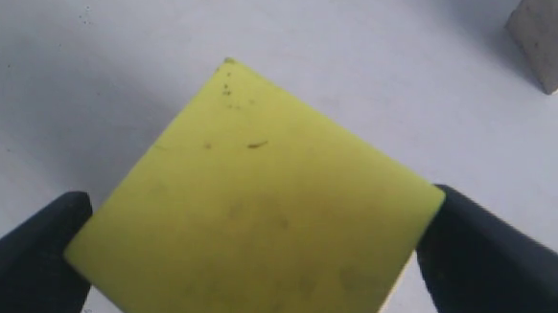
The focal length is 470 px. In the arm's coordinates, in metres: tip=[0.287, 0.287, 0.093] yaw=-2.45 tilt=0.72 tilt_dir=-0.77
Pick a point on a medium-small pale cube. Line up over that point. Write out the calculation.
Medium-small pale cube: at (533, 22)
Going straight down, the gripper lands at: (255, 224)
Offset right in the picture ≈ 0.140 m
Offset up in the picture ≈ 0.114 m
Picture right, in the arm's axes = (cos(yaw), sin(yaw)) = (cos(-2.45), sin(-2.45)) = (-0.770, -0.638)
Picture up, in the arm's axes = (-sin(yaw), cos(yaw)) = (0.638, -0.770)
Move = offset right × picture right + offset up × picture up = 0.140 × (-0.770, -0.638) + 0.114 × (0.638, -0.770) = (-0.035, -0.177) m
Goal = tip + move = (0.287, 0.287) + (-0.035, -0.177) = (0.252, 0.110) m
Length of the move = √((-0.035)² + (-0.177)²) = 0.180 m
Lined up already (within 0.02 m)? 0.180 ≥ 0.02, so no
